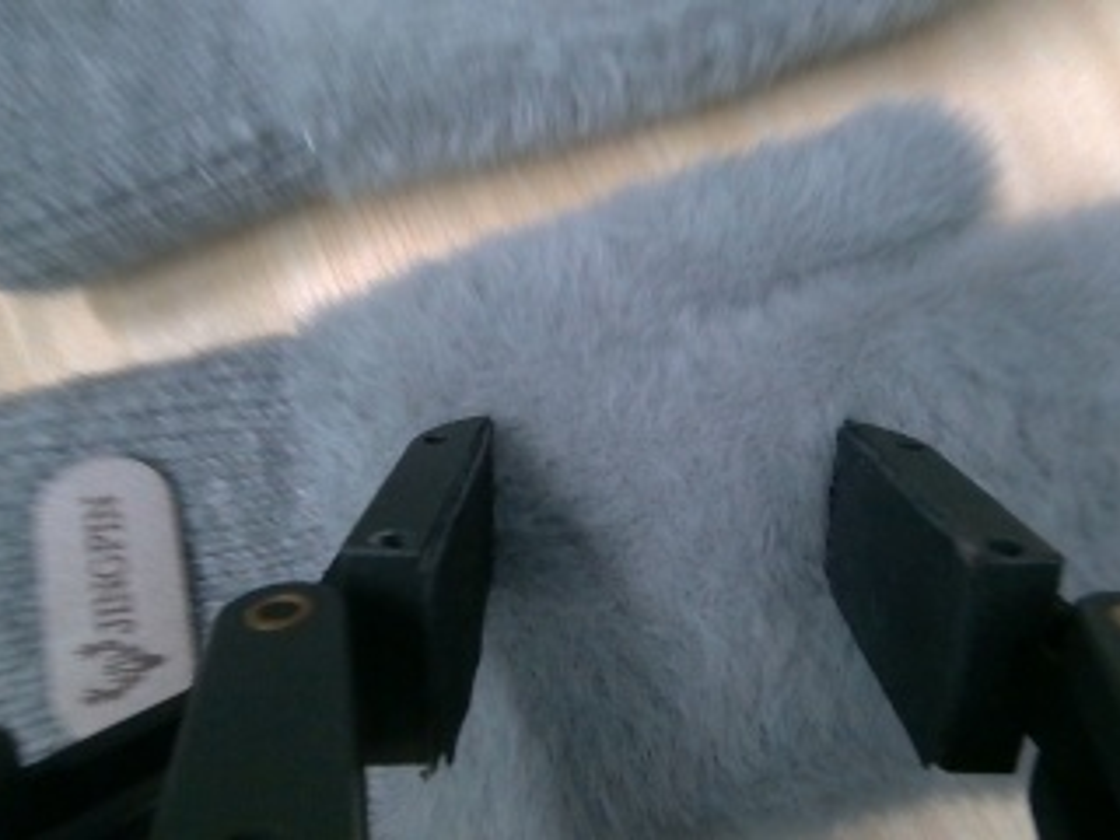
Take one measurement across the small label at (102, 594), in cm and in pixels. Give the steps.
Real span ≈ 1.8 cm
Opposite edges: (40, 602), (186, 585)
Apparent span = √((186 − 40)² + (602 − 585)²) = 147 px
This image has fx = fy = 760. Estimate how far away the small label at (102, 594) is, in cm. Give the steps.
Depth = focal length × real span / apparent span = 760 × 1.8 / 147 = 9.3 cm
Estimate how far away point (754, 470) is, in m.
0.095
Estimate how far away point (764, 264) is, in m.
0.099
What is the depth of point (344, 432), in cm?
9.6
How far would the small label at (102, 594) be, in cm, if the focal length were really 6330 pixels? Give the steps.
Depth = focal length × real span / apparent span = 6330 × 1.8 / 147 = 77.5 cm
